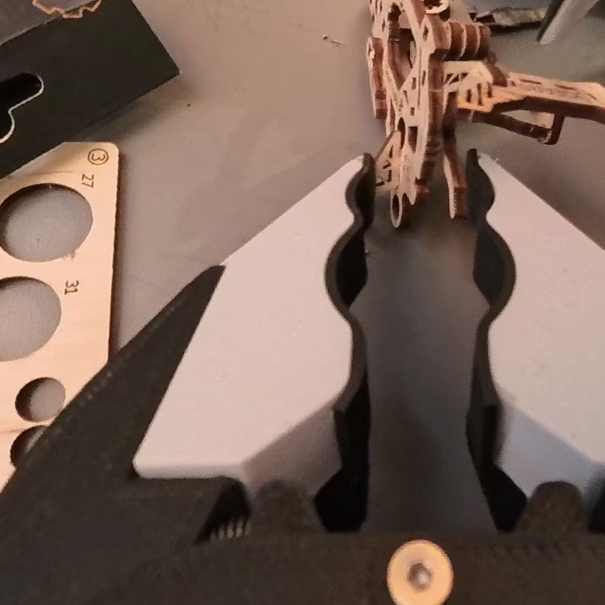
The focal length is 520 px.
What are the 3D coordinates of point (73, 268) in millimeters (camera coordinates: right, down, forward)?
(-55, -11, 149)

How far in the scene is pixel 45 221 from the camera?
6.05 inches

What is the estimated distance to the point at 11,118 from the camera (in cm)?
14.3

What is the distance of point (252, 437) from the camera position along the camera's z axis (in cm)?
7.2

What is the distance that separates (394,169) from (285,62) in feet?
0.187

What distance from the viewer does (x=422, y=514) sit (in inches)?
5.83

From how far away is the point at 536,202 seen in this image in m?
0.100

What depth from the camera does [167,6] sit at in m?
0.169

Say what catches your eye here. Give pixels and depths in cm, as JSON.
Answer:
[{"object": "wooden model", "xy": [434, 89], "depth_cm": 12.0}]

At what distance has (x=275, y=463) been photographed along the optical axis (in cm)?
7.1

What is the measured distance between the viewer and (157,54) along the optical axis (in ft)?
0.493

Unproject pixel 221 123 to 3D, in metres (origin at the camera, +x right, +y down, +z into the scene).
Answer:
(-0.024, -0.057, 0.164)
